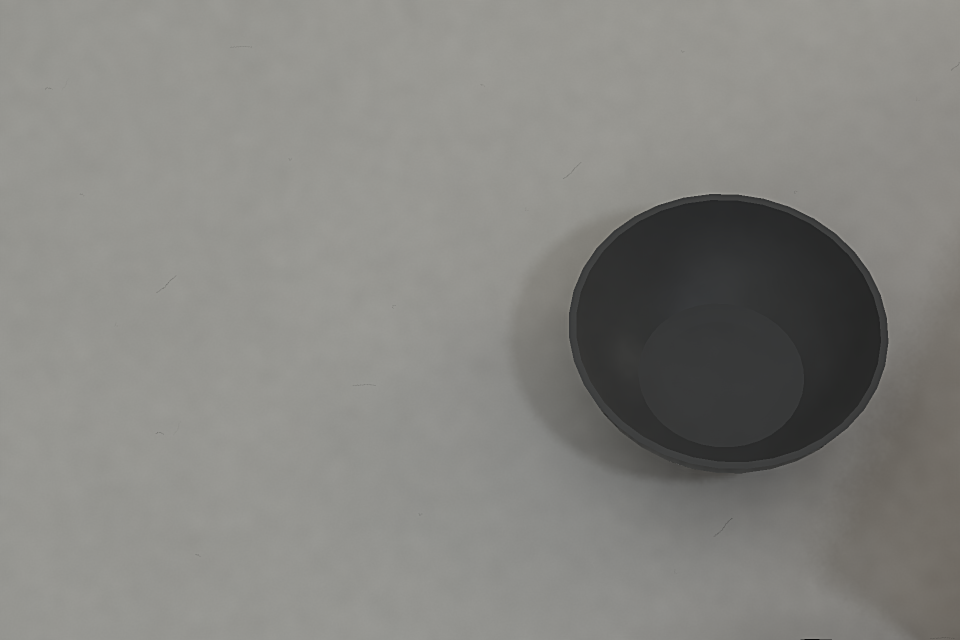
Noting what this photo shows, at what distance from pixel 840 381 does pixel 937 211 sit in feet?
0.354

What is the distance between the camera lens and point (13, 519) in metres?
1.205

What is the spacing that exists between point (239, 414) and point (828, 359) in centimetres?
24.4

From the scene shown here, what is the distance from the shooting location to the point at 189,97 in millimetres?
1312

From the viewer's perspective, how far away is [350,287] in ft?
4.140

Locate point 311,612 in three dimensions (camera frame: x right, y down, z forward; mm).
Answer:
(-67, 116, 1184)

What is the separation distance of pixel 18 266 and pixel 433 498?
209mm

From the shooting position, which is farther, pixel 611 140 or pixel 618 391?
pixel 611 140

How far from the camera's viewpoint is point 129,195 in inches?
50.60

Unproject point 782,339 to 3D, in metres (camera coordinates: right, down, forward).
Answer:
(0.126, 0.008, 1.245)

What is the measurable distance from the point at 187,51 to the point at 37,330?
6.08 inches

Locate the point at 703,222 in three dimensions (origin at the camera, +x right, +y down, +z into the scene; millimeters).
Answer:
(93, -41, 1242)

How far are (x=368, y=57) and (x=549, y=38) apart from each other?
0.266ft

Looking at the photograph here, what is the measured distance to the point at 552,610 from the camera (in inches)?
46.67

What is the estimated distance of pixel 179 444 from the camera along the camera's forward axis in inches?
48.14

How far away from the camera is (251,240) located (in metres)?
1.274

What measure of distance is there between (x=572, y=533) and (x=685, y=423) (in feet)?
0.222

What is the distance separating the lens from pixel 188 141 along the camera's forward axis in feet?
4.264

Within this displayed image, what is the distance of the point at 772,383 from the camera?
1235mm
